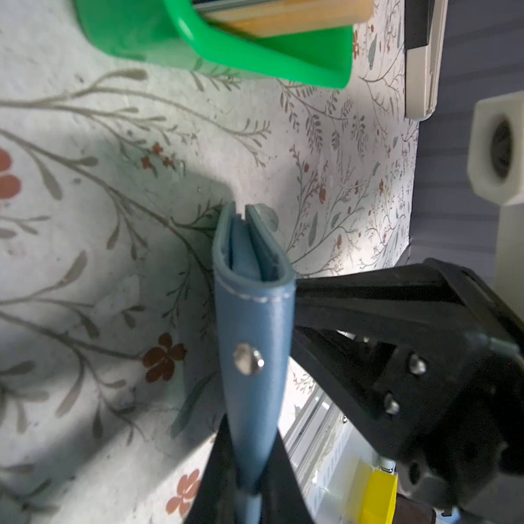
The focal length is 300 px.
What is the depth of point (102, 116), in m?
0.080
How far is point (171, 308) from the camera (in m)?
0.109
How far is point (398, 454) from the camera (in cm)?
12.3
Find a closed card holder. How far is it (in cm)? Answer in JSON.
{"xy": [255, 327], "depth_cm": 5.7}
